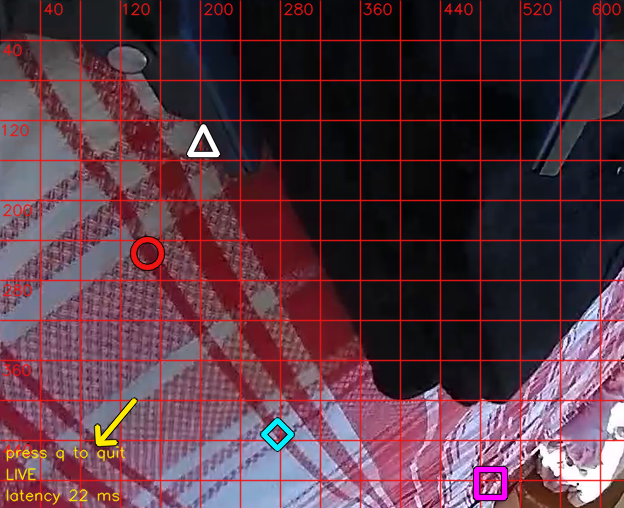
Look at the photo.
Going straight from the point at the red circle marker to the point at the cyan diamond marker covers 8.9 cm.
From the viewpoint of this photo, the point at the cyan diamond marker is 17.7 cm away.
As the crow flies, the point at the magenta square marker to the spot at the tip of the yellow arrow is 123.3 cm.
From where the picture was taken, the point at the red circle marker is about 11.8 cm away.
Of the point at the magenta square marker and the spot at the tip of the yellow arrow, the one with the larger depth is the point at the magenta square marker.
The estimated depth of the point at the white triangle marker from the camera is 10.3 cm.
